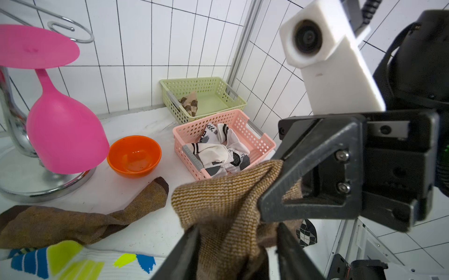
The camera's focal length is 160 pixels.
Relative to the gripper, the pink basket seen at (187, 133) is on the left.
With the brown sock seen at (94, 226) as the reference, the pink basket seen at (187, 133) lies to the right in the picture.
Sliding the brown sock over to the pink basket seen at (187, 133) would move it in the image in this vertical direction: up.
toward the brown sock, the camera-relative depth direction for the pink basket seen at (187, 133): closer
